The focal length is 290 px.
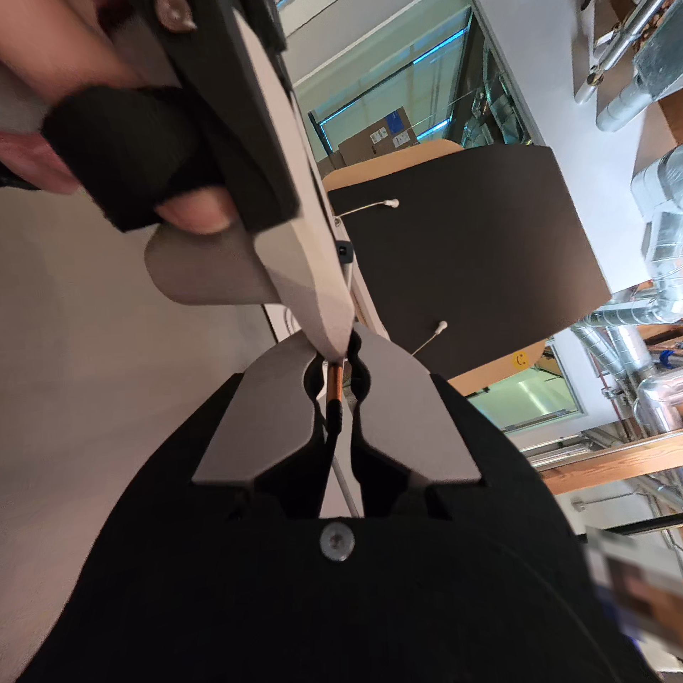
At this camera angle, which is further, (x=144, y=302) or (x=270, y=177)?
(x=144, y=302)

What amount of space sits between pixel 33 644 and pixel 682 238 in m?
3.18

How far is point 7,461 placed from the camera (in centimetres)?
12.4

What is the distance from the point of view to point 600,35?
218.2 cm

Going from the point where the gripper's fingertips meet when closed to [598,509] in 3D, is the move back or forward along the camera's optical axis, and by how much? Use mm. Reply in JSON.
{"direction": "forward", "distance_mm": 3921}

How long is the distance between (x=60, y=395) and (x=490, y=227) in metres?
0.48

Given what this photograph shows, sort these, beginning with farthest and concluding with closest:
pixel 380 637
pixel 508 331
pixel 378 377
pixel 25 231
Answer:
pixel 508 331 → pixel 25 231 → pixel 378 377 → pixel 380 637

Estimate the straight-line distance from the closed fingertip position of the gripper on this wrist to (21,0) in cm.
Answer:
12.4

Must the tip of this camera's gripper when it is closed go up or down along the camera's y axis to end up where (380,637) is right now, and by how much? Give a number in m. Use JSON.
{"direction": "down", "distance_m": 0.048}

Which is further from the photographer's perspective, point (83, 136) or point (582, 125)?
point (582, 125)

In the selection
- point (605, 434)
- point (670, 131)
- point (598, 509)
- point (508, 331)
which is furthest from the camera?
point (598, 509)

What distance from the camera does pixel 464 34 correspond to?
3.39 meters

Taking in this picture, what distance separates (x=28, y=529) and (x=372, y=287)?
33.6 centimetres

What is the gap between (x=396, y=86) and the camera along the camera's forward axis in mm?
3737

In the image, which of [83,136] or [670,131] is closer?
[83,136]

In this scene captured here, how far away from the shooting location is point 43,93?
65mm

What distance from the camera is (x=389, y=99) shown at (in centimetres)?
390.3

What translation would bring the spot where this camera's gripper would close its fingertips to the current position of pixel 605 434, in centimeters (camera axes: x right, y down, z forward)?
(327.3, 115.3, 340.0)

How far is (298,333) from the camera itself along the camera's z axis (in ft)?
0.39

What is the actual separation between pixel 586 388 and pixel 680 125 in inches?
102.36

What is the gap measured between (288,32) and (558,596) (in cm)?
383.9

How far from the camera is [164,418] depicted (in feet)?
0.66

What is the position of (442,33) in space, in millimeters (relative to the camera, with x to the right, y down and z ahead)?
(1157, -3533, 3288)

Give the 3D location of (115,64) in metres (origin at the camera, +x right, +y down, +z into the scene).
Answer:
(-0.051, -0.063, 0.065)

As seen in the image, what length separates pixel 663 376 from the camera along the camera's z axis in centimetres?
242.2

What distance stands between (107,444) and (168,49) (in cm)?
18.6

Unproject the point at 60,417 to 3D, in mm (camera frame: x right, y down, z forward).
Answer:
(-144, 39, 147)
